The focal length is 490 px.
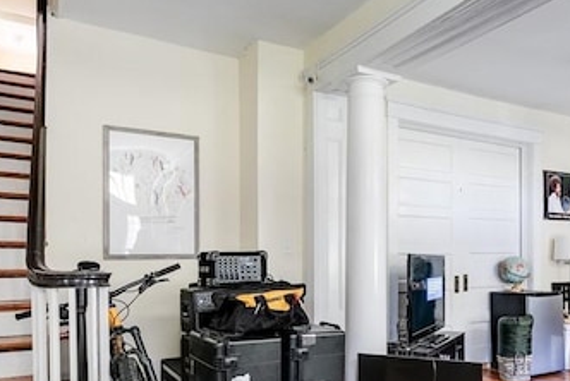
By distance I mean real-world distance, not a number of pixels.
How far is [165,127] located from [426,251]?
2519 millimetres

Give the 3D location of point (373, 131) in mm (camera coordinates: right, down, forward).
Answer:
(605, -387, 3295)

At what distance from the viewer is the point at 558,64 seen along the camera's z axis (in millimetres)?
3887

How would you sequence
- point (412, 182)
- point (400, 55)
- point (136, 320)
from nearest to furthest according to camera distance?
point (400, 55) → point (136, 320) → point (412, 182)

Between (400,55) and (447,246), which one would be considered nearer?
(400,55)

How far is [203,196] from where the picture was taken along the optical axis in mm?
4076

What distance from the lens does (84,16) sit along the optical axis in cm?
378

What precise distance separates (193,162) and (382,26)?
5.98 ft

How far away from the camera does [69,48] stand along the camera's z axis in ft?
12.6

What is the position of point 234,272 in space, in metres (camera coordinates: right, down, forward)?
(-0.30, 0.53, 3.18)

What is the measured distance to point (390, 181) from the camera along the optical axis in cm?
448

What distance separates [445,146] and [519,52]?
4.18 ft

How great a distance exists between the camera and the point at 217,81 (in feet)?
13.9

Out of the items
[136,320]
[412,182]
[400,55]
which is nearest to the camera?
[400,55]

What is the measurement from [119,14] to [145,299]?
6.44ft

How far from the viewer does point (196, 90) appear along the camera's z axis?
4160mm

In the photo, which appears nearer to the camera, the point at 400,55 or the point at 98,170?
the point at 400,55

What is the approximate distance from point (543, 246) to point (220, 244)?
348 cm

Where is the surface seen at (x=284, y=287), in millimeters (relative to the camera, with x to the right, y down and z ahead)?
(8, 563, 2831)

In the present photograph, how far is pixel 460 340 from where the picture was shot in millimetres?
3981

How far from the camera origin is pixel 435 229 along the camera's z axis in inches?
183

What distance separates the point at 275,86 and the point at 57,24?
1492mm

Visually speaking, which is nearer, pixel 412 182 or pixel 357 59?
pixel 357 59
